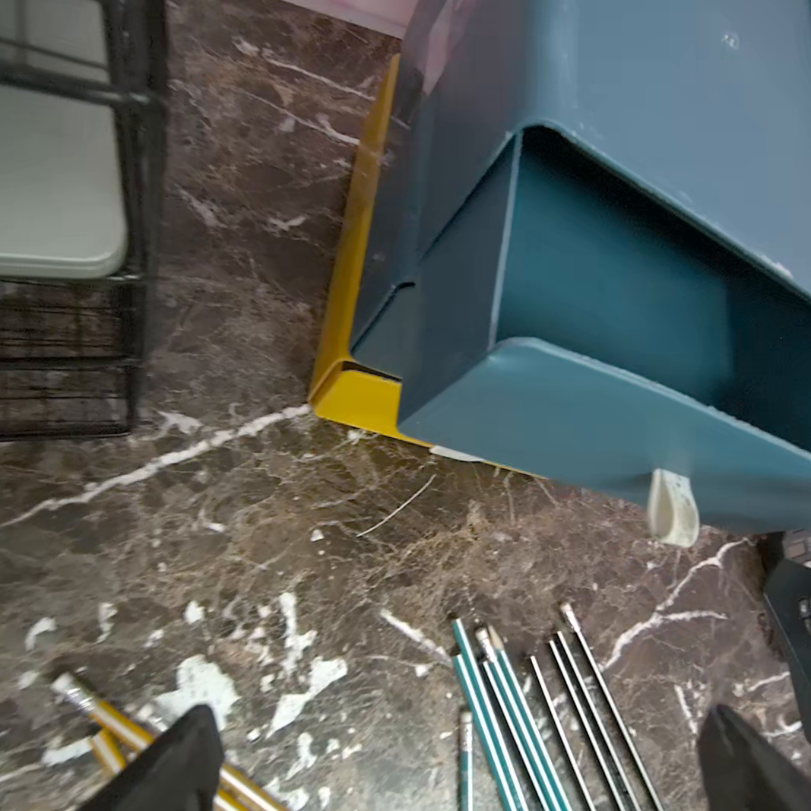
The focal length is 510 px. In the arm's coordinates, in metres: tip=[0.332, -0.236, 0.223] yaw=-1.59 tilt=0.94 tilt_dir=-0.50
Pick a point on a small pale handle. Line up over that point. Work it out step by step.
Small pale handle: at (670, 492)
Going straight down, the gripper lands at: (239, 668)
Offset right in the image ≈ 0.091 m
Offset up in the image ≈ 0.058 m
Image right, in the arm's axes = (cos(yaw), sin(yaw)) = (cos(-1.59), sin(-1.59)) = (-0.019, -1.000)
Image up, in the arm's axes = (-sin(yaw), cos(yaw)) = (1.000, -0.019)
Move = offset right × image right + offset up × image up = 0.091 × (-0.019, -1.000) + 0.058 × (1.000, -0.019) = (0.056, -0.092) m
New position = tip + move = (0.332, -0.236) + (0.056, -0.092) = (0.388, -0.328) m
Distance to move = √(0.056² + (-0.092)²) = 0.108 m
Lined up to begin with (within 0.02 m)? 0.108 ≥ 0.02, so no
